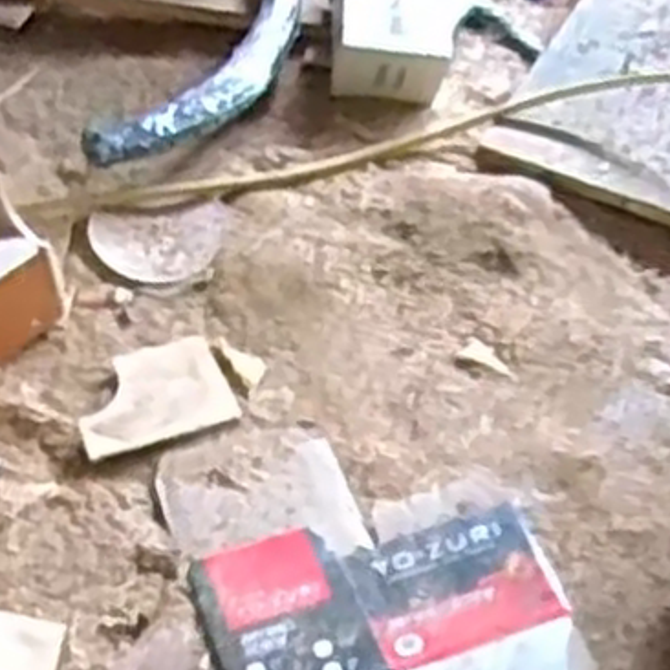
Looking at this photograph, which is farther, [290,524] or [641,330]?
[641,330]

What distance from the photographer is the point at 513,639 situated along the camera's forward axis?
0.778 metres

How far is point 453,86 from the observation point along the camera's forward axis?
1128mm

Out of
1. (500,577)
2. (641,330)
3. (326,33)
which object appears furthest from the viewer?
(326,33)

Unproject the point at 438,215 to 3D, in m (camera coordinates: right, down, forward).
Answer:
(0.076, -0.088, 1.007)

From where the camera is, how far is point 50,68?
3.526 feet

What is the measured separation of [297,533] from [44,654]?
0.165 m

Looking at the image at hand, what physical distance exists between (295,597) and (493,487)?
0.485 ft

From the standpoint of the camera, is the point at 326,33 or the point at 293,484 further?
the point at 326,33

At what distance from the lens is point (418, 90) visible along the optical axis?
3.550ft

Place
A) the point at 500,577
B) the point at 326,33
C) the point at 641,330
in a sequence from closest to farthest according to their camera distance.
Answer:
the point at 500,577 < the point at 641,330 < the point at 326,33

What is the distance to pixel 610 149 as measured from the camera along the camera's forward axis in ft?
3.428

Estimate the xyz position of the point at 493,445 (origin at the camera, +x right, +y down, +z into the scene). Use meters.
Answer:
(0.102, 0.072, 0.886)

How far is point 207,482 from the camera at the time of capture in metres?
0.846

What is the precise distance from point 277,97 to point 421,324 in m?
0.251

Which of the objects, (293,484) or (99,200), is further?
(99,200)

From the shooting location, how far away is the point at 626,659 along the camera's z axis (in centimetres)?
79.6

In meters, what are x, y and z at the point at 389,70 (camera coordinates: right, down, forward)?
(0.042, -0.208, 1.073)

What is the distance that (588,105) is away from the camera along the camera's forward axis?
1.075 metres

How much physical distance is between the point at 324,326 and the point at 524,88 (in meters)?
0.305

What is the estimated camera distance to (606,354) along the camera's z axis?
0.931 meters

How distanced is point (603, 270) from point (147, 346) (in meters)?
0.333

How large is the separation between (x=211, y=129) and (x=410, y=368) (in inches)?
9.74
